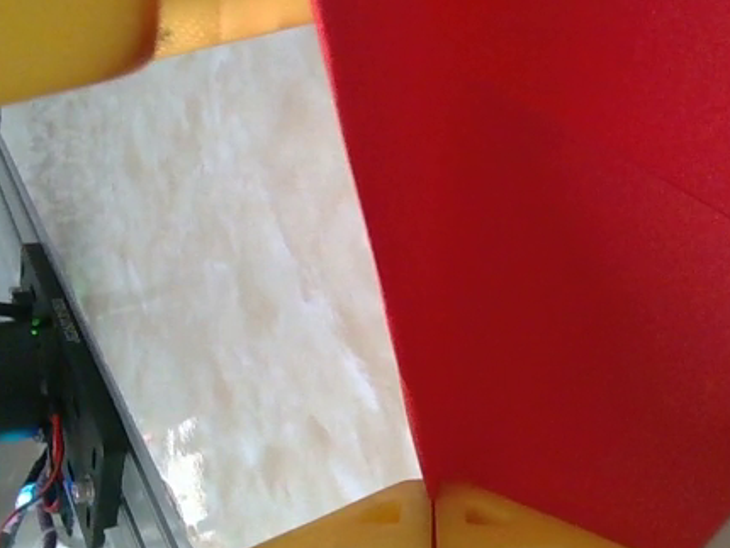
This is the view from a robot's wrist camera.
| the spot at (214, 543) observed depth | 22 cm. |
| extra depth of the spot at (7, 409) over the spot at (540, 387) | 24 cm. |
| the spot at (615, 162) camera range | 9 cm. |
| Euclidean distance the spot at (615, 162) to the spot at (562, 24) | 2 cm. |
| line length the spot at (214, 543) to the spot at (299, 19) | 17 cm. |
| the spot at (299, 19) depth from viewpoint | 10 cm. |
| camera-to-spot at (562, 24) distance | 9 cm. |
| depth to the spot at (555, 482) | 10 cm. |
